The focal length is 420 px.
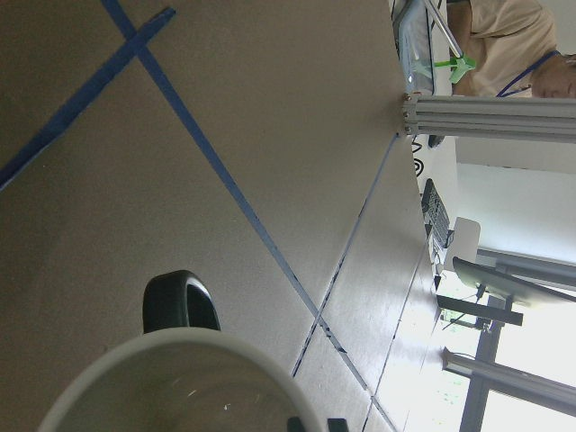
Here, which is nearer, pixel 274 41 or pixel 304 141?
pixel 274 41

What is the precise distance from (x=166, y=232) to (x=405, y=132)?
1.783ft

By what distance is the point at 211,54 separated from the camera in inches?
12.43

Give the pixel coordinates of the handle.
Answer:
[181, 305]

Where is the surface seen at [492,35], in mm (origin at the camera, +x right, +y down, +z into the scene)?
(673, -600, 1370)

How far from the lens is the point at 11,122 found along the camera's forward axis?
8.21 inches

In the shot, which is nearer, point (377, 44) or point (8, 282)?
point (8, 282)

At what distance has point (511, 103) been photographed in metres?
0.617

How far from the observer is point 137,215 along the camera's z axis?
0.283 metres

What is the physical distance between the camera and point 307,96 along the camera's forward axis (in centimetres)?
44.2

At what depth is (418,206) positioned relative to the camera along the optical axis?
902 millimetres

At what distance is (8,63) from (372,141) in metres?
0.490

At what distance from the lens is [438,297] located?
4.563ft

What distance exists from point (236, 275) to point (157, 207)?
4.68 inches

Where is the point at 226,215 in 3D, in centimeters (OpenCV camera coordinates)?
(-5.4, -0.2, 36.3)

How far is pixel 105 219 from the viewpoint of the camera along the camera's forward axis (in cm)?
26.3

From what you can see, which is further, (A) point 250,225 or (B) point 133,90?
(A) point 250,225

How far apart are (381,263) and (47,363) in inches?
23.17
